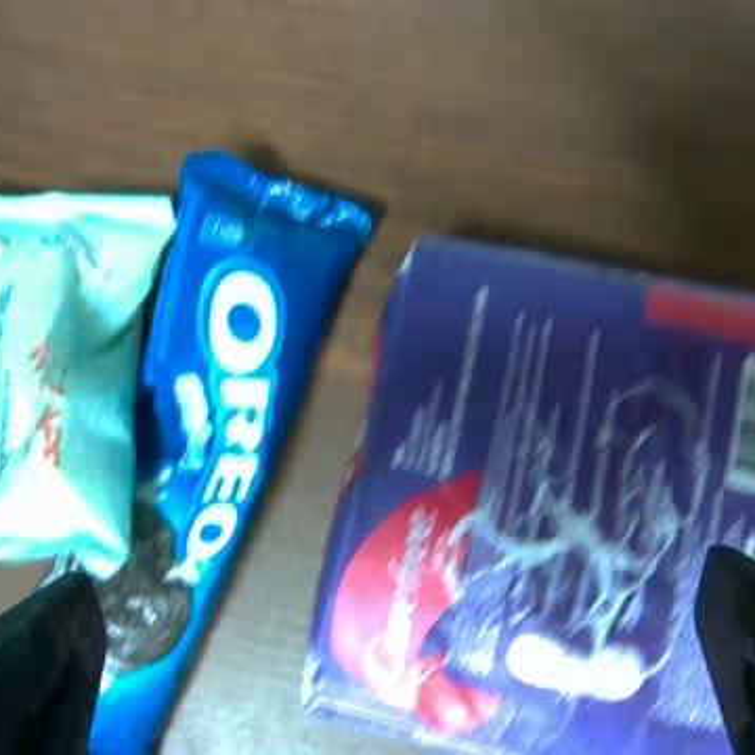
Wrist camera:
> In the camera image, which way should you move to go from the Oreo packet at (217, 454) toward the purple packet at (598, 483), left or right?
right
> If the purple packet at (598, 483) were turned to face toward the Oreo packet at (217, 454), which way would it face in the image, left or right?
left
